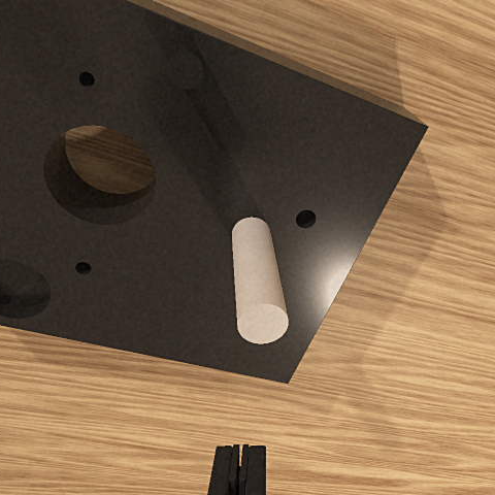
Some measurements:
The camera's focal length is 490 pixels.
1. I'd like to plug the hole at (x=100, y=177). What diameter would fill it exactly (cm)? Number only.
4.1
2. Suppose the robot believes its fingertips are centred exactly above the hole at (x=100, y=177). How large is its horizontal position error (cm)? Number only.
7.3
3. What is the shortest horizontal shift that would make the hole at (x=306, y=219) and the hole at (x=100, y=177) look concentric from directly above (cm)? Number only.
8.3
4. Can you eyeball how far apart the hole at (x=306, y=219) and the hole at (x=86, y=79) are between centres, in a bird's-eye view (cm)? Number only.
9.7
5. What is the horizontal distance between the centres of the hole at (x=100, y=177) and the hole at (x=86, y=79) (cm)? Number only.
3.6
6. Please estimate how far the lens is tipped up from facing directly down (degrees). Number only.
31
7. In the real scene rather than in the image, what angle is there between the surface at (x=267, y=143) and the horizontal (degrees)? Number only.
0
